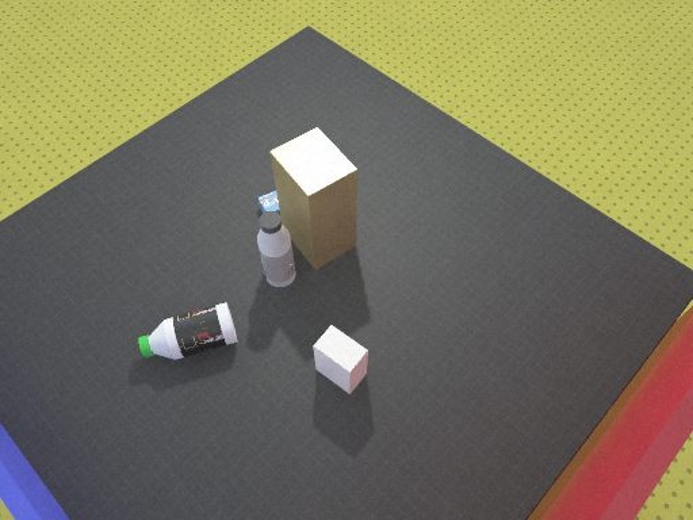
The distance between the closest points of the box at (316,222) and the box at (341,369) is 0.14 metres.
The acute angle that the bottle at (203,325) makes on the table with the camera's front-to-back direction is 72°.
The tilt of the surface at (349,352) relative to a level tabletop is 0°.
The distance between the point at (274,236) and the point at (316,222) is 0.06 metres.
